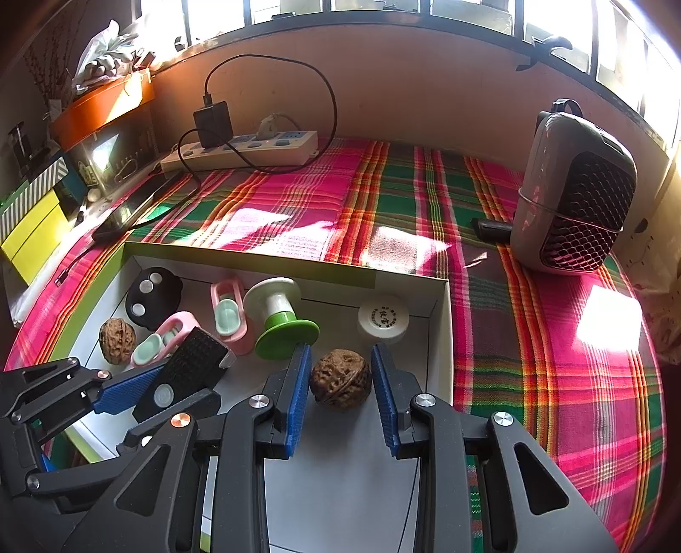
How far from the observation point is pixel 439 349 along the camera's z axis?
0.390 feet

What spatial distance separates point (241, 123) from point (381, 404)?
1.596 ft

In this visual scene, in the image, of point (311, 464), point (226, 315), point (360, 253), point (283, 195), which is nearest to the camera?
point (311, 464)

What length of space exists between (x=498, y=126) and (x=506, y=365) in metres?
0.351

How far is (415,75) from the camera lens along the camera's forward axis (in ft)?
0.885

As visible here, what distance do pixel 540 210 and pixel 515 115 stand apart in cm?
25.8

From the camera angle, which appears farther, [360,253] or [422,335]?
[360,253]

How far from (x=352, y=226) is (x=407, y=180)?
0.377ft

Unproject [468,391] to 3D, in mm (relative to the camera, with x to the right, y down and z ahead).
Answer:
(71, 58, 123)

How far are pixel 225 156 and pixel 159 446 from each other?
13.84 inches

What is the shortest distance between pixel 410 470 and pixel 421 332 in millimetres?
78

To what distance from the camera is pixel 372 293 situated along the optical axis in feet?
0.467

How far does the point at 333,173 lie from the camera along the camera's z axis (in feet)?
0.928

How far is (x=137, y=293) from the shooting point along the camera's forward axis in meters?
0.142

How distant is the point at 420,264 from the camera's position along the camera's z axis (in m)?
0.183

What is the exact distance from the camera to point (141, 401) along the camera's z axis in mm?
97

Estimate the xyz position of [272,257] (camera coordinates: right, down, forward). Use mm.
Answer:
(-37, -15, 141)

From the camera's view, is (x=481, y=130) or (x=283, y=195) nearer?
(x=283, y=195)

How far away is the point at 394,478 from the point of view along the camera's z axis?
0.096 m

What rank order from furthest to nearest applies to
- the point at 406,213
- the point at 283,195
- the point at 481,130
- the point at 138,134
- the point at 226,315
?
1. the point at 138,134
2. the point at 481,130
3. the point at 283,195
4. the point at 406,213
5. the point at 226,315

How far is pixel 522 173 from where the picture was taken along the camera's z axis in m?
0.311

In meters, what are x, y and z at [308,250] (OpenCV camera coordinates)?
(-0.022, -0.026, 0.195)

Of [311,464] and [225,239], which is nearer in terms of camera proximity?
[311,464]
